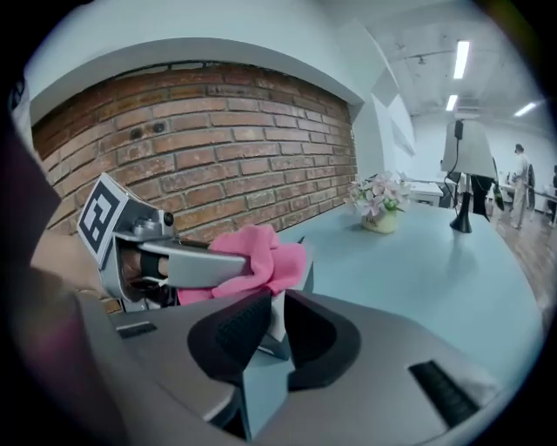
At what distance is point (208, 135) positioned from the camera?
33.4 cm

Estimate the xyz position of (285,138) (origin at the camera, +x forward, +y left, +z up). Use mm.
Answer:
(481, -36, 338)

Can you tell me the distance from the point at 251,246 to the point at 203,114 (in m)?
0.455

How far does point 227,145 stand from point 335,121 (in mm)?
666

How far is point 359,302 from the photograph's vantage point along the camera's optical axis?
0.593 ft

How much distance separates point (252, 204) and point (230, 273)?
36.7 centimetres

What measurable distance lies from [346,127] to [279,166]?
25.25 inches

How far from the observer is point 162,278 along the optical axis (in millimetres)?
85

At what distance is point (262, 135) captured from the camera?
428mm

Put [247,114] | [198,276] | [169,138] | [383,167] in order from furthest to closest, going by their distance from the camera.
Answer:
[383,167]
[247,114]
[169,138]
[198,276]

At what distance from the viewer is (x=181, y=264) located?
3.48 inches

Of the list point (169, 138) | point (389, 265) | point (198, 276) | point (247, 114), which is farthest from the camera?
point (247, 114)

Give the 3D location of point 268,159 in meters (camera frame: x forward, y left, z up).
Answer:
(0.459, 0.032, 0.230)

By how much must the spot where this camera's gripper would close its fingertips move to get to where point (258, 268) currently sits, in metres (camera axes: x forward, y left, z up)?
(-0.002, 0.008, 0.014)

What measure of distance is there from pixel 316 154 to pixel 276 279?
0.634 meters

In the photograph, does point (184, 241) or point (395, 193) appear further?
point (395, 193)

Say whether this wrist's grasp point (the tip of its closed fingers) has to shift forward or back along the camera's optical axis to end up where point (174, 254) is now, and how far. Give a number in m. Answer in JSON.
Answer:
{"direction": "back", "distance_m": 0.020}

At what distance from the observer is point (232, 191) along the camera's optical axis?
16.12 inches

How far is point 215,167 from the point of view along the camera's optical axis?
36.7cm

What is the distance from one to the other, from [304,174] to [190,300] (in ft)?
1.900

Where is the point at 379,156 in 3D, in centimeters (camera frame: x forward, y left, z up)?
(65.7, -65.5, 41.7)

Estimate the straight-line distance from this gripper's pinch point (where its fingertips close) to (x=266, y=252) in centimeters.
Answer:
2.7

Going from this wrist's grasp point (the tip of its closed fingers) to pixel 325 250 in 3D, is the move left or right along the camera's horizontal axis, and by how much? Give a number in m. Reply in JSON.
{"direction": "right", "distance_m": 0.143}

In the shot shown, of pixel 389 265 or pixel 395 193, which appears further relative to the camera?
pixel 395 193

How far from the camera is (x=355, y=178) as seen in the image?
814 mm

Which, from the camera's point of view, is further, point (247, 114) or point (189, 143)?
point (247, 114)

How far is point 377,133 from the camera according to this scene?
24.15 inches
